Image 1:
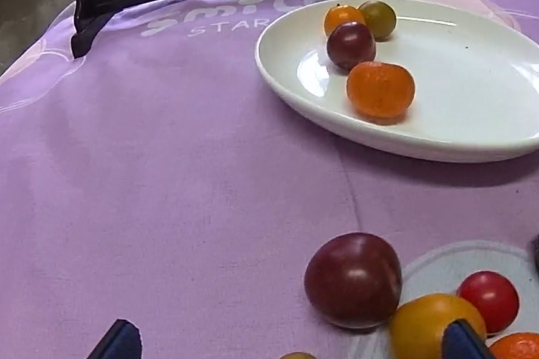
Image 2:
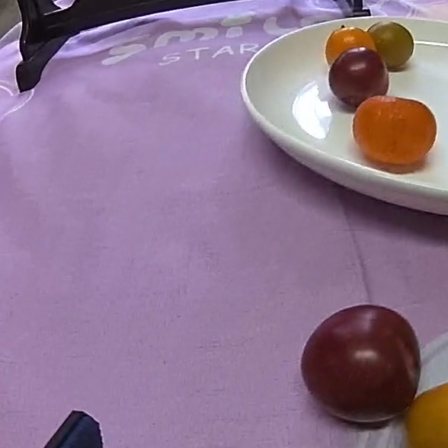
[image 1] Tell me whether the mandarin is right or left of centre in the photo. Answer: right
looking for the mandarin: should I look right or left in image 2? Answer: right
